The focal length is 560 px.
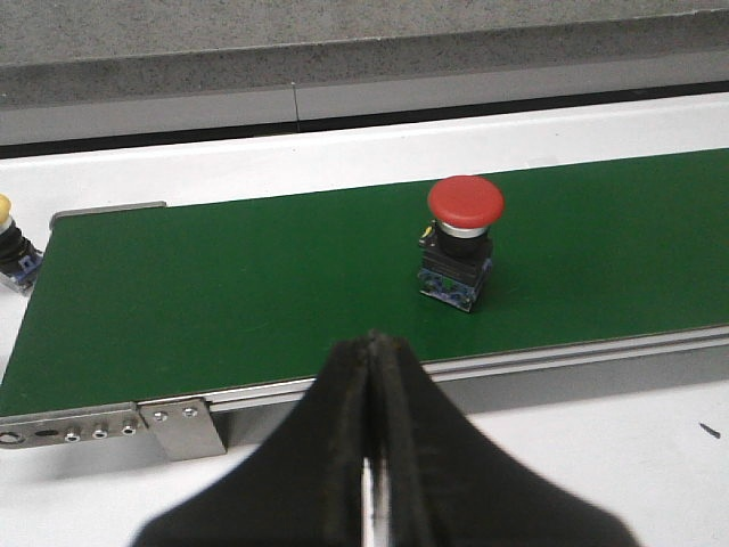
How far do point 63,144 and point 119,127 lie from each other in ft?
0.195

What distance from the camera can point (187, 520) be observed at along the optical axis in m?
0.060

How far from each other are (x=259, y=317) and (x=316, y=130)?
28.8cm

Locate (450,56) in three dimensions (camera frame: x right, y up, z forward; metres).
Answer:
(0.078, 0.177, 0.517)

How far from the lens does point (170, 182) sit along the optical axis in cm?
51.0

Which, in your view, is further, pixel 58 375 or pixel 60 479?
pixel 60 479

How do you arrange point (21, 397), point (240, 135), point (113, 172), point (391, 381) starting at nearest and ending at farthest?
point (391, 381) → point (21, 397) → point (113, 172) → point (240, 135)

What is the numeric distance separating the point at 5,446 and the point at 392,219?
0.257m

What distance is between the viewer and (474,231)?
0.956 ft

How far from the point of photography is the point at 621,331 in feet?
1.026

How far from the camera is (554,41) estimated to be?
0.521 m

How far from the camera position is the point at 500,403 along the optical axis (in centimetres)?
36.0

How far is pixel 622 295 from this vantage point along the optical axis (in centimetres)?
33.1

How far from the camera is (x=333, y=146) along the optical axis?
54.3 cm

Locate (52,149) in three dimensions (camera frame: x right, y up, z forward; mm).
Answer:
(-302, 95, 545)

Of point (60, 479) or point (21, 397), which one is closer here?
point (21, 397)

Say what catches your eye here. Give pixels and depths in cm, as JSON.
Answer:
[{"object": "belt", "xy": [227, 296], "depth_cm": 33.9}]

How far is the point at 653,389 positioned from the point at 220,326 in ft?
0.909
